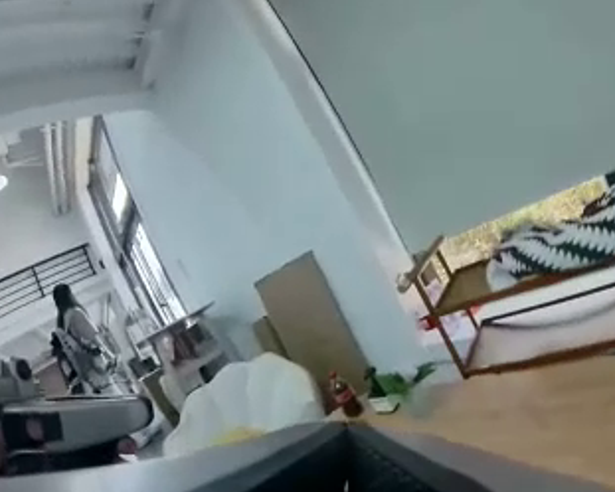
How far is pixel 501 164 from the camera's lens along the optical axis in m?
0.932

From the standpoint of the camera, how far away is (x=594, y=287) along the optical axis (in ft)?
2.163

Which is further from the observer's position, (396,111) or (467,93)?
(396,111)

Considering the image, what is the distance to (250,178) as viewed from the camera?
1.662 meters

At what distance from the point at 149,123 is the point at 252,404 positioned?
231.5 cm

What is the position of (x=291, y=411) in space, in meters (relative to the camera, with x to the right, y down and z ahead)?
(-0.085, 0.720, 1.188)

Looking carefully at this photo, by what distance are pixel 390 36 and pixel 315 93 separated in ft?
1.421

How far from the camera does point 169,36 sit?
1.822 meters

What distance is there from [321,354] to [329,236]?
2.487ft

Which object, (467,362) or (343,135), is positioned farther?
(343,135)

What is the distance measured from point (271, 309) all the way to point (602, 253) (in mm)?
1740

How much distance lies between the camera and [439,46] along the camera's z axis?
3.130ft

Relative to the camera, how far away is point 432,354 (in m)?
1.158

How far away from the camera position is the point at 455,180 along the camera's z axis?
1.075m

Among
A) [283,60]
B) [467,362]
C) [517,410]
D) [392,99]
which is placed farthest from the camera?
[283,60]

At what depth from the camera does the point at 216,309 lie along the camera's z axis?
2521 mm

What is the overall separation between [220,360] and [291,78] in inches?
72.27

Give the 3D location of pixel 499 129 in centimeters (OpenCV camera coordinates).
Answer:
(65.8, -43.3, 90.2)

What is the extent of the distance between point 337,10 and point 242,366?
1789mm

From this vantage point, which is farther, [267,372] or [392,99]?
[267,372]

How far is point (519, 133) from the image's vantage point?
858 millimetres

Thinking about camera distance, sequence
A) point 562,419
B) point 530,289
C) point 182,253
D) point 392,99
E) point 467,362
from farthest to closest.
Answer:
point 182,253 > point 392,99 > point 467,362 > point 530,289 > point 562,419

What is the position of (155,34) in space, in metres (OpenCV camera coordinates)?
(-1.045, -1.425, 1.755)
